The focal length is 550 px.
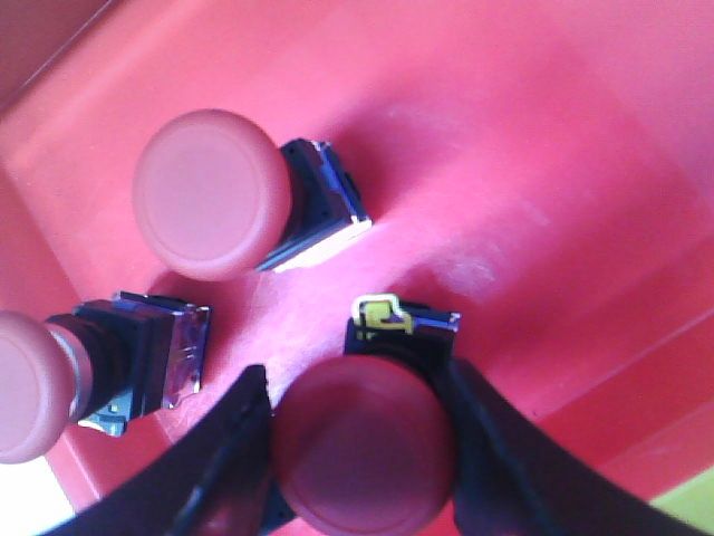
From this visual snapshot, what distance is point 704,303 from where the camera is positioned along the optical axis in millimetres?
165

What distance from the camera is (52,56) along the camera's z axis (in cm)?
22.1

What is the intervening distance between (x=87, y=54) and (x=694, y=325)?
0.774ft

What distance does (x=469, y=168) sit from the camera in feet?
0.601

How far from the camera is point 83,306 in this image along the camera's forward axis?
6.71 inches

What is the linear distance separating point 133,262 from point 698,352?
193 millimetres

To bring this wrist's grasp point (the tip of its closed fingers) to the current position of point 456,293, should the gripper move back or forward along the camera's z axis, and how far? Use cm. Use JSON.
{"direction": "forward", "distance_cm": 6.7}

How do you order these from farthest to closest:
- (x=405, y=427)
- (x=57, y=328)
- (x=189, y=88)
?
1. (x=189, y=88)
2. (x=57, y=328)
3. (x=405, y=427)

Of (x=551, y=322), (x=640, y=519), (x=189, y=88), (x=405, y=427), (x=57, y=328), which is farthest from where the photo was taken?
(x=189, y=88)

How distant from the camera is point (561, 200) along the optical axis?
176mm

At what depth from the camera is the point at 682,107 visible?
167 millimetres

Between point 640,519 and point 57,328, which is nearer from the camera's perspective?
point 640,519

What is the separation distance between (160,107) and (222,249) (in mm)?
115

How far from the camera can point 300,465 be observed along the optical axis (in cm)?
10.2

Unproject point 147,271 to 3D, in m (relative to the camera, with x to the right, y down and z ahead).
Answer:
(-0.080, 0.007, 0.214)

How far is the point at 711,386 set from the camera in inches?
5.57

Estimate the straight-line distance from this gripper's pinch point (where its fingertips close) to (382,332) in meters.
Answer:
0.016

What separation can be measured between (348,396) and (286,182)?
0.051m

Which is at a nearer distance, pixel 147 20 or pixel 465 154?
pixel 465 154

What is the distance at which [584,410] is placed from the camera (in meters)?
0.165

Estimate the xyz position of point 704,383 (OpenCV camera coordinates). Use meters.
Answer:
(0.091, 0.033, 0.144)

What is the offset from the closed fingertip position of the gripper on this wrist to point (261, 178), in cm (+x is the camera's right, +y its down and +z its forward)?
(-2.3, -4.9, 0.4)

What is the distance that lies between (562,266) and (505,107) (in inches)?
2.15

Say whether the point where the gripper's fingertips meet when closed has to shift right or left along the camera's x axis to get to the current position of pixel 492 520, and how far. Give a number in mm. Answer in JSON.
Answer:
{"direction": "right", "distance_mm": 17}

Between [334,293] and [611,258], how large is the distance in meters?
0.091

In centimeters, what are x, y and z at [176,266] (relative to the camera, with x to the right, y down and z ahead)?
(-4.1, 0.3, 12.6)

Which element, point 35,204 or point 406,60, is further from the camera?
point 35,204
